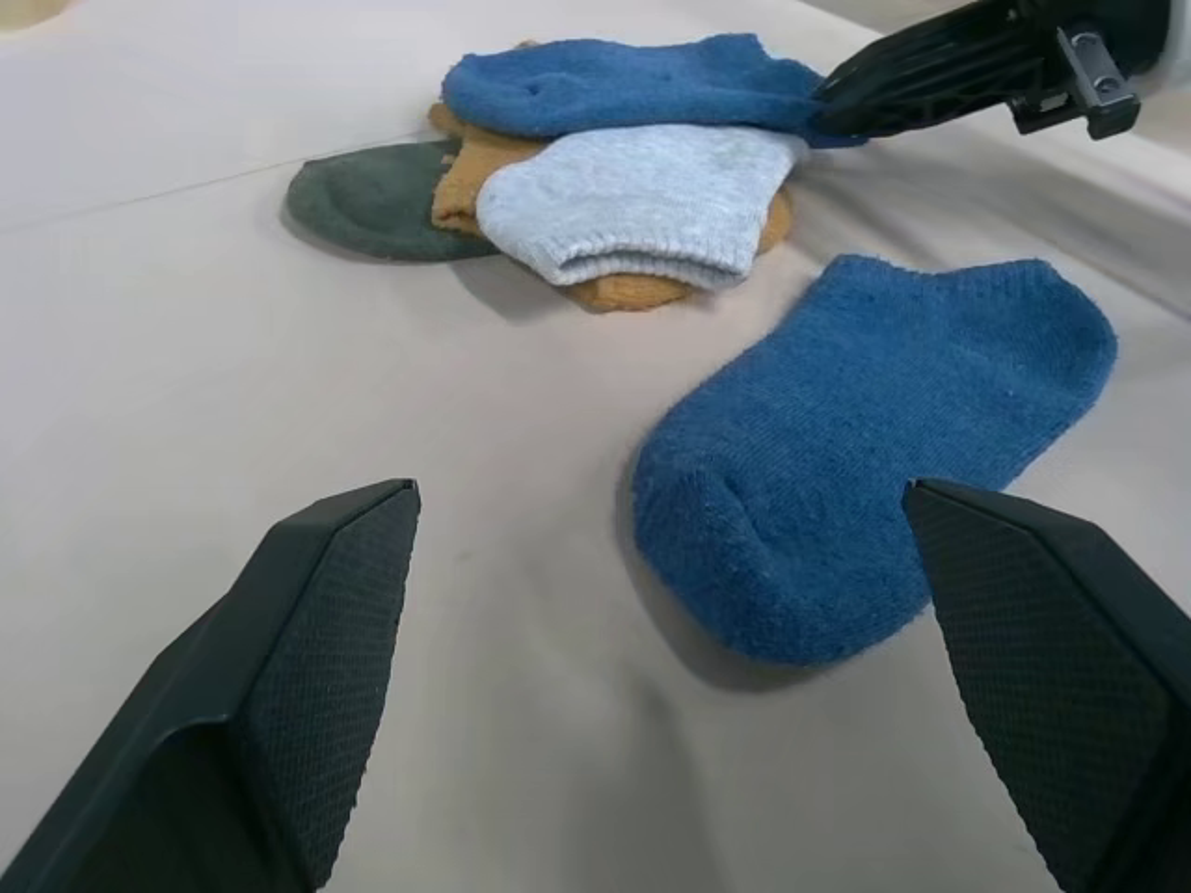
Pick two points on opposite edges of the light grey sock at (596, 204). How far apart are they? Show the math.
Real span ~ 9.2 cm
Endpoints: (479, 201), (767, 209)
Span in pixels = sqrt((767 - 479)**2 + (209 - 201)**2) = 288 px
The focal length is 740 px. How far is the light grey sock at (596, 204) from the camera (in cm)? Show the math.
Depth = focal length * real span / span in pixels = 740 * 9.2 / 288 = 23.6 cm
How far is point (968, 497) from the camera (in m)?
0.09
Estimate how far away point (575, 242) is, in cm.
20.9
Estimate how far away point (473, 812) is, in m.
0.12
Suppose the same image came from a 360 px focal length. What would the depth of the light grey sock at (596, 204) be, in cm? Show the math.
Depth = focal length * real span / span in pixels = 360 * 9.2 / 288 = 11.5 cm
